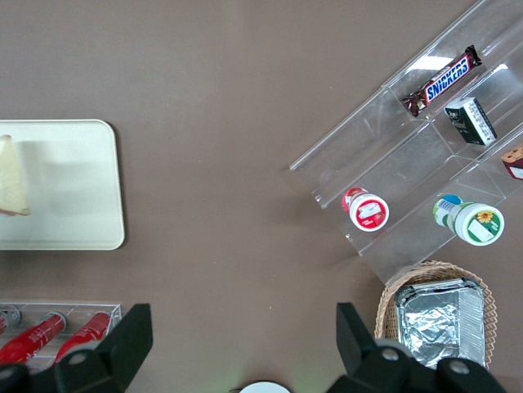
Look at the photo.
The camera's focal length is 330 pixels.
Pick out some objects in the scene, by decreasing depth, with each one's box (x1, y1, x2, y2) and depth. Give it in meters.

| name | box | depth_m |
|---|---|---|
| wicker basket | [374, 260, 497, 368] | 0.626 |
| clear plastic tray | [290, 0, 523, 282] | 0.605 |
| white round object | [350, 193, 390, 232] | 0.422 |

